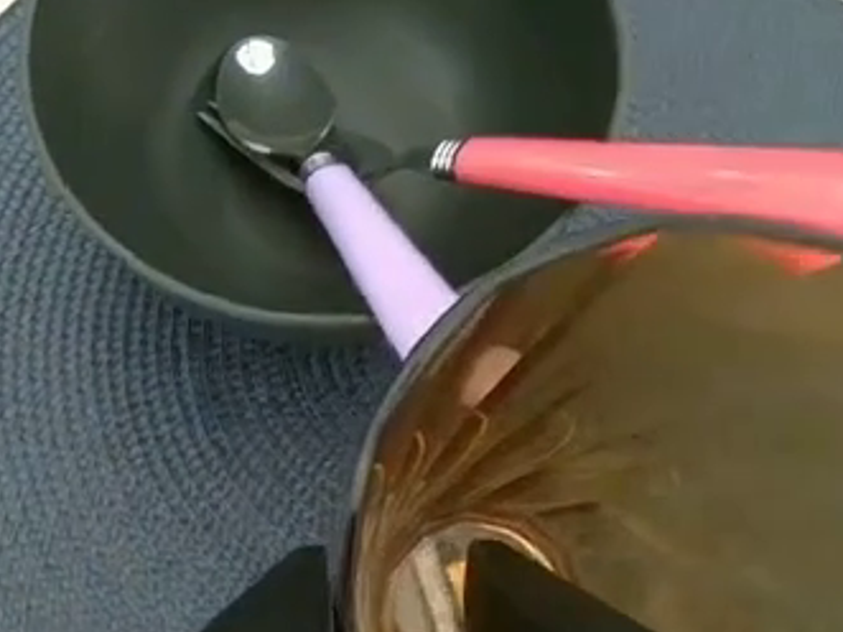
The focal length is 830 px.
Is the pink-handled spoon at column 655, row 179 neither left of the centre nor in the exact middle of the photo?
yes
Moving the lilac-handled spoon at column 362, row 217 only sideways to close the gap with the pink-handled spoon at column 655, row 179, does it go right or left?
right
